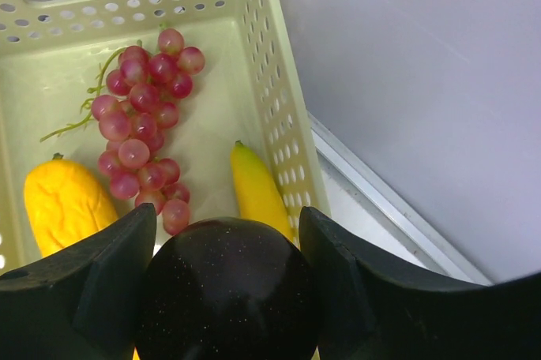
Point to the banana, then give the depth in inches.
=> (257, 190), 8.9 inches
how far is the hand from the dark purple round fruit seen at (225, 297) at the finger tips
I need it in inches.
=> 2.4 inches
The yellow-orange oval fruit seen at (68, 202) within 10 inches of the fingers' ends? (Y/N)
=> Y
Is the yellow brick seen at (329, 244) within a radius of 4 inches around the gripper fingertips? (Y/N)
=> yellow brick not found
